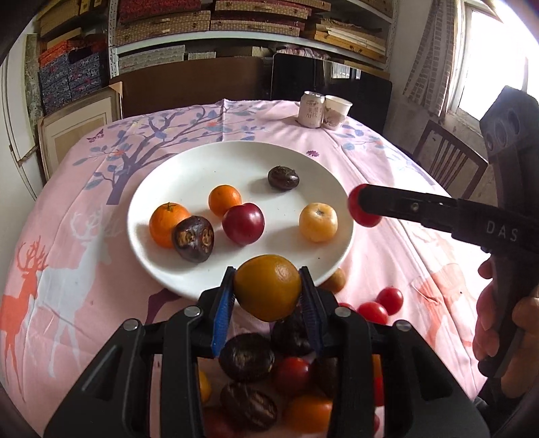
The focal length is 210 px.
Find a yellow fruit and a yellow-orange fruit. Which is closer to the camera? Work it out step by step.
Yellow fruit: pixel (317, 222), depth ≈ 20.0 cm
Yellow-orange fruit: pixel (268, 286), depth ≈ 9.8 cm
Comparison: 9.8 < 20.0
Answer: yellow-orange fruit
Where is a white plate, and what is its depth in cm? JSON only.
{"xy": [175, 189], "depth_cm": 25.4}
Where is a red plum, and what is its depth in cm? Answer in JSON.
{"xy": [243, 223], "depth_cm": 18.8}
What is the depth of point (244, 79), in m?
0.975
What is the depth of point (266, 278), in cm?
10.0
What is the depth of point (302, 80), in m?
0.999
